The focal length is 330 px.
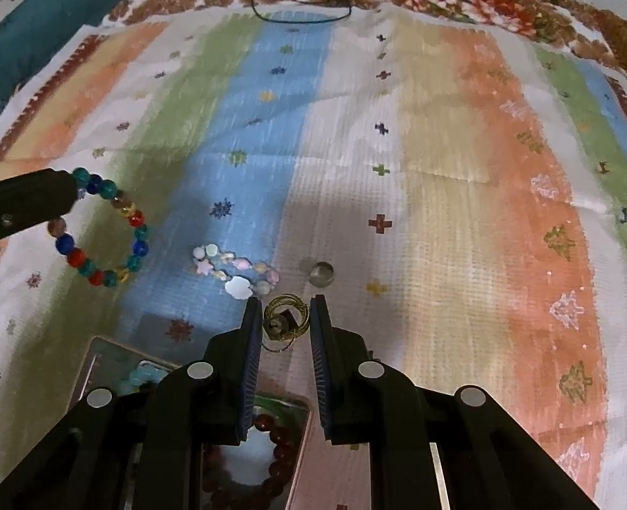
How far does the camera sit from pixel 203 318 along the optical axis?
0.241 metres

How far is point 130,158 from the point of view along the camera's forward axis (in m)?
0.326

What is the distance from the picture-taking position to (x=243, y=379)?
0.265 feet

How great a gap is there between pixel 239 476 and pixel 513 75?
0.596m

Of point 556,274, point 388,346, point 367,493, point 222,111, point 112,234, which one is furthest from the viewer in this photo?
point 222,111

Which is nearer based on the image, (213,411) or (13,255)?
(213,411)

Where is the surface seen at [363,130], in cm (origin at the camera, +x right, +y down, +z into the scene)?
(5.3, -12.7, 32.3)

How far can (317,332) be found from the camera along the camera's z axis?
0.346ft

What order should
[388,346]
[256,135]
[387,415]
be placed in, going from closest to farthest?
[387,415] < [388,346] < [256,135]

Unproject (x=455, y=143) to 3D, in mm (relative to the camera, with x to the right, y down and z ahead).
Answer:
(153, -115, 315)

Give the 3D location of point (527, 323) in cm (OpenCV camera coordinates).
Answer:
(17.7, 5.9, 22.8)

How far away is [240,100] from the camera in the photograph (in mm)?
363

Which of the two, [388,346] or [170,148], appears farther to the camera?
[170,148]

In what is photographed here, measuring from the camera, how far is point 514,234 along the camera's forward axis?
0.264 meters

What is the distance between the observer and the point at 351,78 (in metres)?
0.374

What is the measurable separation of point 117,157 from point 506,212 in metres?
0.424

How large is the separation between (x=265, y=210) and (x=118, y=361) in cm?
17.4

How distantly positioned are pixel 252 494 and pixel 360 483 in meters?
0.070

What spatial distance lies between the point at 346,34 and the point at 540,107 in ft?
1.042

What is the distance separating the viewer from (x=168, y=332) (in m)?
0.236

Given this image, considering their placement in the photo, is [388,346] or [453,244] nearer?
[388,346]

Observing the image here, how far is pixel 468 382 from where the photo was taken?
209 millimetres

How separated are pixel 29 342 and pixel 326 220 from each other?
0.304 meters
